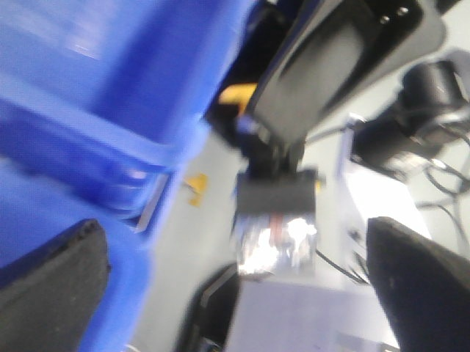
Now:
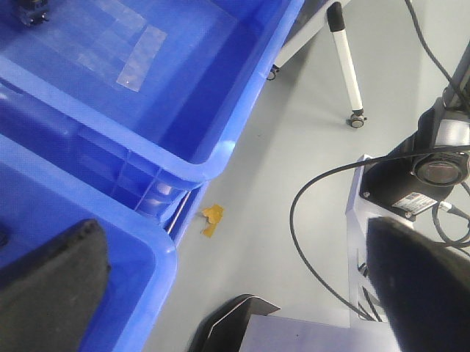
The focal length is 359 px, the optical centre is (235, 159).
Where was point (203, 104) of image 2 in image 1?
[175, 70]
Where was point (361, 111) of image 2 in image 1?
hidden
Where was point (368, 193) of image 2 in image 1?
[358, 158]
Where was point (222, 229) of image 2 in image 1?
[209, 198]
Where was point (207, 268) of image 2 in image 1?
[196, 238]
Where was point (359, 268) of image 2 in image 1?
[350, 233]
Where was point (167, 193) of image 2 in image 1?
[137, 177]
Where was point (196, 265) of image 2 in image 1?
[185, 236]
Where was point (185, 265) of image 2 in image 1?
[173, 237]
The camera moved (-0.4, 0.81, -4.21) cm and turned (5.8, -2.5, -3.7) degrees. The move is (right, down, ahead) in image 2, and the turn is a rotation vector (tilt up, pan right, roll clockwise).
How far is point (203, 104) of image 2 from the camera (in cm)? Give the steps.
Same point in image 1: (175, 70)
Lens distortion: small
Corrected for the turn = (175, 70) rotated by (-5.8, 2.5, 3.7) degrees = (197, 105)
Parallax in x = 197 - 203 = -6 px, too small to triangulate
Estimated depth ~ 52.0 cm
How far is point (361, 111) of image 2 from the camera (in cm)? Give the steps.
Same point in image 1: hidden, so can't triangulate
Estimated depth ~ 165.3 cm
